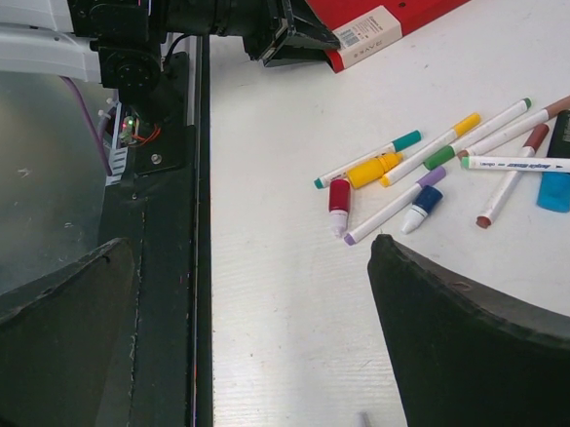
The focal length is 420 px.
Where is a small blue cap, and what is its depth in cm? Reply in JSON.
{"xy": [558, 183], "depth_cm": 37.2}
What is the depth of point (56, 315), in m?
0.092
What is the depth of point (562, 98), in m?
0.412
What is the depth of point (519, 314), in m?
0.080
